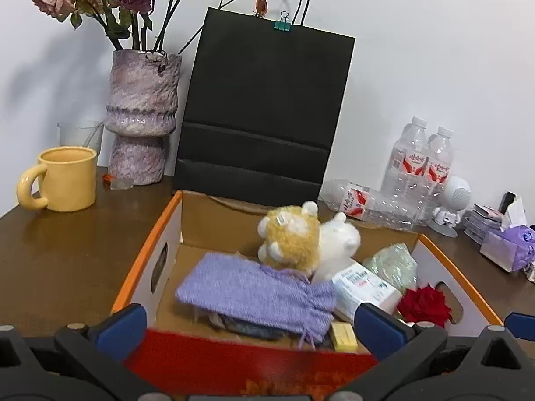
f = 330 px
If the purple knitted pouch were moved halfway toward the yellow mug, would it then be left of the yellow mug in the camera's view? no
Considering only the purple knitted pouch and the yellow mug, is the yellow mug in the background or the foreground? the background
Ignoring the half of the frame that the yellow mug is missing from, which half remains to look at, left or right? left
